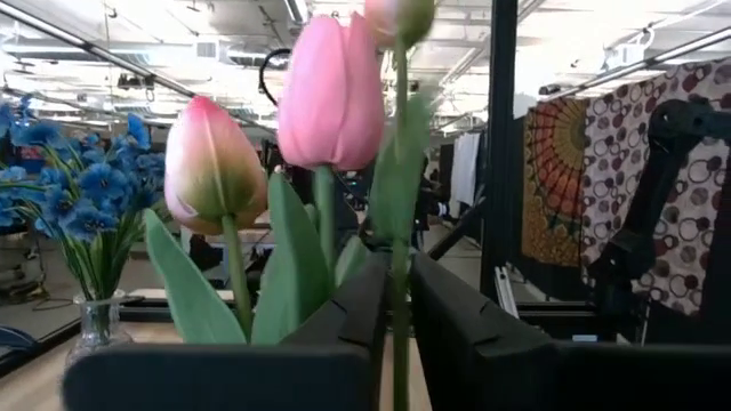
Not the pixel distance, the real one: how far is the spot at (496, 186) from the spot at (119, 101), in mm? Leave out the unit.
5002
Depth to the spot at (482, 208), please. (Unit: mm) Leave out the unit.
677
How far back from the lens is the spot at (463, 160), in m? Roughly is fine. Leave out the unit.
5.44
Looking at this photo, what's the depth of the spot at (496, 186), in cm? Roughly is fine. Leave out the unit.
67
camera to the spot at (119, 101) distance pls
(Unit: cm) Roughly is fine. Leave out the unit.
433
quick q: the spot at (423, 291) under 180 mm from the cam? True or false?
True
